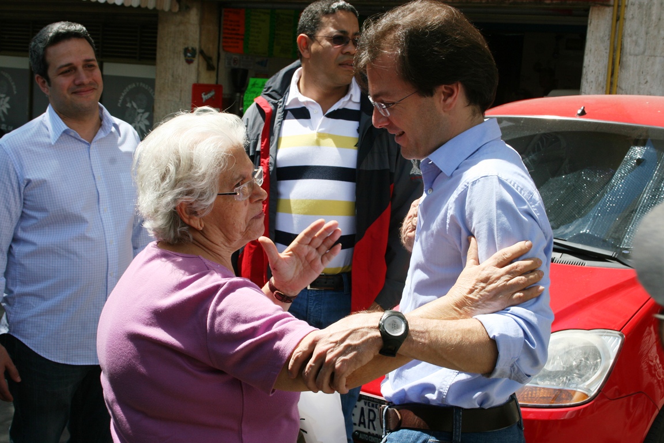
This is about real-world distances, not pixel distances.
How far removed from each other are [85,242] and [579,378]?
6.93 ft

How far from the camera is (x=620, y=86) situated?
21.4ft

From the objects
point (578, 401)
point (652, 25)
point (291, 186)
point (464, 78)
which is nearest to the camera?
point (464, 78)

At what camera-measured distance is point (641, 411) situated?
2.38 metres

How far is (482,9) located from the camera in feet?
22.9

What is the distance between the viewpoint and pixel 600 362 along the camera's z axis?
7.63ft

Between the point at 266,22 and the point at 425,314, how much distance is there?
307 inches

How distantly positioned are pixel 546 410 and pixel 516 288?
104 cm

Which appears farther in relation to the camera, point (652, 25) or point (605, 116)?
point (652, 25)

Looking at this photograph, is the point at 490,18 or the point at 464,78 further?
the point at 490,18

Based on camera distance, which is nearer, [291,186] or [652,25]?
[291,186]

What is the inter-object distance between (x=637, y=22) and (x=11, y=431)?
6621 millimetres

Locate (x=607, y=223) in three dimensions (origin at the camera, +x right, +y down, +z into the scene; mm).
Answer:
(1337, 10, 2975)

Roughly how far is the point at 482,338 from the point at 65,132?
2161 mm

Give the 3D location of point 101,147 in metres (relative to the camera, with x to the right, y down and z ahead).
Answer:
(-1.08, -0.34, 2.86)

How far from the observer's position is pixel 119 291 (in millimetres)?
1743

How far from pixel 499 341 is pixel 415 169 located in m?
1.78

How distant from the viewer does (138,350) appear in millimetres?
1590

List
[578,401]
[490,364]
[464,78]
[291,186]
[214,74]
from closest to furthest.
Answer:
[490,364]
[464,78]
[578,401]
[291,186]
[214,74]

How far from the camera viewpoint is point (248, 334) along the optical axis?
4.86 ft

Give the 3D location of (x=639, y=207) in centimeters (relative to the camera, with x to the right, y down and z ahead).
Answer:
(148, -7, 294)

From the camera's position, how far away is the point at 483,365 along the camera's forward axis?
1.42 m

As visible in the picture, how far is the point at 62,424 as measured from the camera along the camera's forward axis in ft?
8.87
